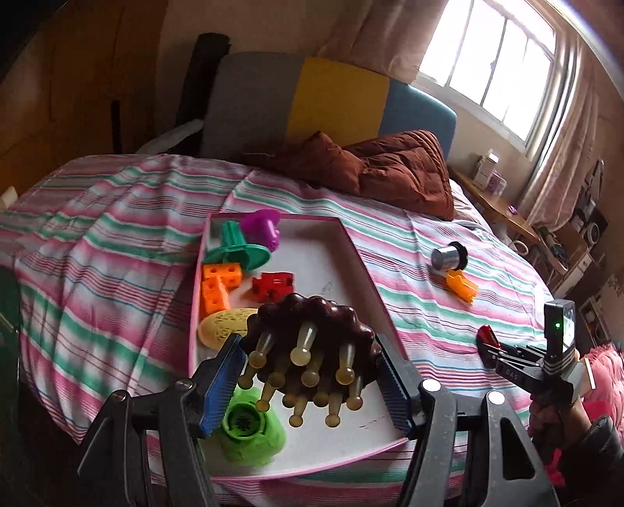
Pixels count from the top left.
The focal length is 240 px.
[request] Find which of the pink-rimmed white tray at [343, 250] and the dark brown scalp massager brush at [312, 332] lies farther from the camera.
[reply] Between the pink-rimmed white tray at [343, 250] and the dark brown scalp massager brush at [312, 332], the object deeper in the scene is the pink-rimmed white tray.
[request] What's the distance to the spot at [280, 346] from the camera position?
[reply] Along the camera's viewing axis, the spot at [280, 346] is 9.4 cm out.
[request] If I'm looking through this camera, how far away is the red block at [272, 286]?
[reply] The camera is separated from the red block at [272, 286] by 24.7 cm.
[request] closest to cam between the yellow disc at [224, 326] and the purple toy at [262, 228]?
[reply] Looking at the yellow disc at [224, 326] and the purple toy at [262, 228], what sits nearer the lens is the yellow disc.
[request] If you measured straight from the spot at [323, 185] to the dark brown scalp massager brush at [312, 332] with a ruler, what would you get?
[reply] In the real scene, the spot at [323, 185] and the dark brown scalp massager brush at [312, 332] are separated by 43.4 cm, point to point.
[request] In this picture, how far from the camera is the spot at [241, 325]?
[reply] From the lens, the spot at [241, 325] is about 19.3 cm away.
